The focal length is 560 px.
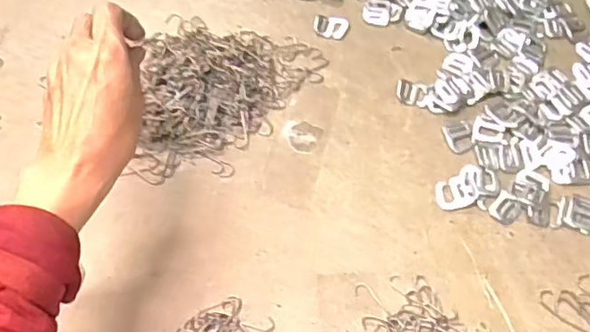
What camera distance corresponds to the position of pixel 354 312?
1.381ft

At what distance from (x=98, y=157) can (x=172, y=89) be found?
0.194 m

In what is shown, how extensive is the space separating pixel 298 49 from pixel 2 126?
0.292 meters

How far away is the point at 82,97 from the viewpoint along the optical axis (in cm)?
34.1

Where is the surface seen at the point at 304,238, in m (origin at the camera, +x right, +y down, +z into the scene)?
(0.008, 0.059, 0.454)

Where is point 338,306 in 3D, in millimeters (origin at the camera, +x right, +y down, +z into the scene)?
(33, 106, 423)

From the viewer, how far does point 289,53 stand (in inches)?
22.12

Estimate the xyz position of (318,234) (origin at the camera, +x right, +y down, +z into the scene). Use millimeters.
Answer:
(19, 55, 457)

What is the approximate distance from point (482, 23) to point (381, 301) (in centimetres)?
31.0

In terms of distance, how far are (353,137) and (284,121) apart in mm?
65

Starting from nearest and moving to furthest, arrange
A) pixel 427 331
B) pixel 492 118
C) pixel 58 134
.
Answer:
pixel 58 134, pixel 427 331, pixel 492 118

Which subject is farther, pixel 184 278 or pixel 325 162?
pixel 325 162

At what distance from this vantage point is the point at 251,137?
507 millimetres

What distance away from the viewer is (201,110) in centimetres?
51.2

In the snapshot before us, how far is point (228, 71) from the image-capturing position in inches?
21.12

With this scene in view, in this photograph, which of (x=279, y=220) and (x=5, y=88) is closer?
(x=279, y=220)

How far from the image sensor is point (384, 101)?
0.529m

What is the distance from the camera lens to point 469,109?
0.518 m

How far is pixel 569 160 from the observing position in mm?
480

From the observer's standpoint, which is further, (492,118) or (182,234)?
(492,118)

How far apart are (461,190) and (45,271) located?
32.4cm

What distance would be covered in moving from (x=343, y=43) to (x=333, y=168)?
0.499ft

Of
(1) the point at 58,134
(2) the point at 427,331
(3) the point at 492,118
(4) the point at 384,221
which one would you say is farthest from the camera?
(3) the point at 492,118
